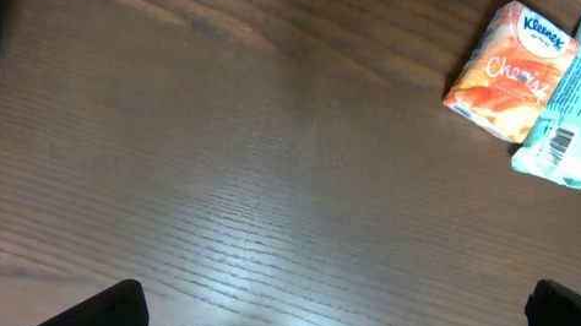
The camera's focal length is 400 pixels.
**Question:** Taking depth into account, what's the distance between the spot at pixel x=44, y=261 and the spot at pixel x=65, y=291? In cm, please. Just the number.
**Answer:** 2.4

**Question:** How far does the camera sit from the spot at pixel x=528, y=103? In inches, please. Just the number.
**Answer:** 9.0

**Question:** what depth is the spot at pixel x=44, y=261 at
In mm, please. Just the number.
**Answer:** 279

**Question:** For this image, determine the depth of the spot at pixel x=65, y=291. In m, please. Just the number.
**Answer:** 0.281

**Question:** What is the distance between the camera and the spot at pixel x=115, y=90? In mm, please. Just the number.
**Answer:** 267

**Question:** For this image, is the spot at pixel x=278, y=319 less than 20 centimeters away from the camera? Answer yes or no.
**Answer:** no

